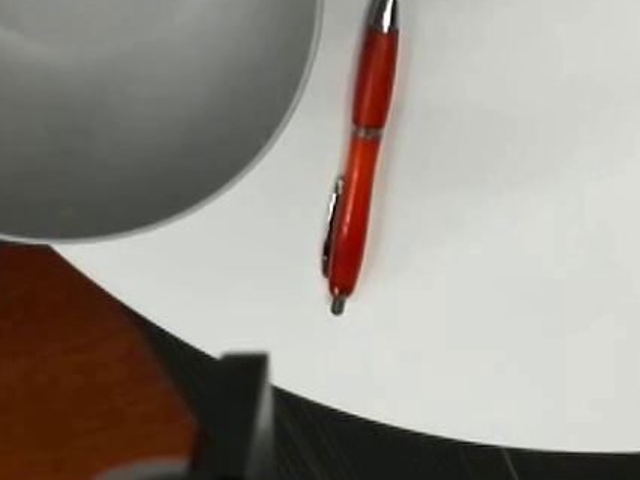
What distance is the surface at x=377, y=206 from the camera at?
about 43.2 centimetres
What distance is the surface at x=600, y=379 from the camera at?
about 48.0 centimetres
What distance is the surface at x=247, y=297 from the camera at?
about 45.8 centimetres
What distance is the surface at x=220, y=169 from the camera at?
about 33.5 centimetres
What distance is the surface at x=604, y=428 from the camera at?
about 49.7 centimetres
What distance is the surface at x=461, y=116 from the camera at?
about 40.9 centimetres
